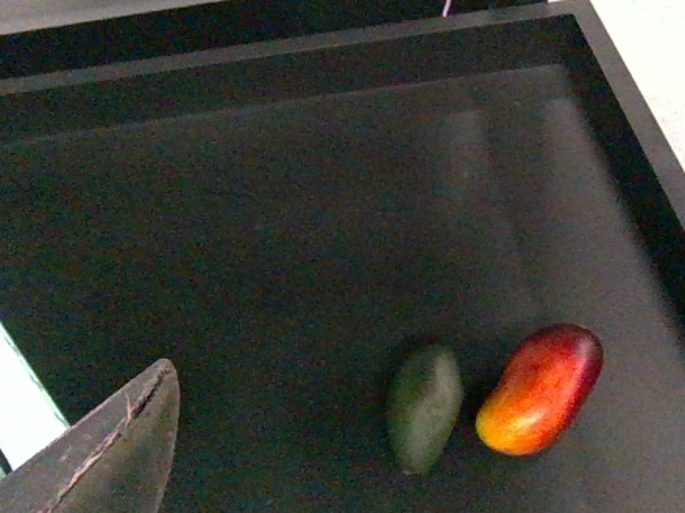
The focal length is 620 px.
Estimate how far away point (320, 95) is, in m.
0.716
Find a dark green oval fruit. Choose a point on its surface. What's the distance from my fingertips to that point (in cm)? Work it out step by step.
Where the fingertips would meet: at (430, 386), depth: about 10.0 cm
Dark green oval fruit: at (425, 406), depth: about 43.6 cm
Ahead = object depth - fingertip depth = 43.6 - 10.0 = 33.6 cm
Right of the fingertips: about 2.3 cm
Down from the fingertips: about 8.9 cm
Straight-line distance = sqrt(ahead^2 + right^2 + down^2) = sqrt(33.6^2 + 2.3^2 + 8.9^2) = 34.8 cm
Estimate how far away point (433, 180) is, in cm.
64.4
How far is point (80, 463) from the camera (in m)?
0.074
